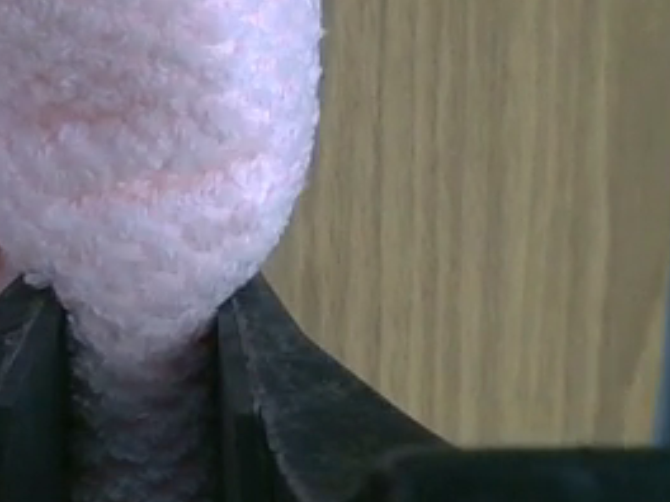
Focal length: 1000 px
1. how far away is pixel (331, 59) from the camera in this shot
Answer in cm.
Somewhere near 17.9 cm.
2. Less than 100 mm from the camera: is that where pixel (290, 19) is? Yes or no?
no
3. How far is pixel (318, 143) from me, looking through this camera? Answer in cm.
18.3 cm, roughly.
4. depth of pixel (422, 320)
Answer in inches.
Pixel (422, 320) sits about 8.4 in away.
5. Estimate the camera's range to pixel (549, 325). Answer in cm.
Pixel (549, 325) sits about 23.7 cm away.
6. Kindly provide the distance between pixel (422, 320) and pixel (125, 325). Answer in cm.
That's roughly 10.1 cm.
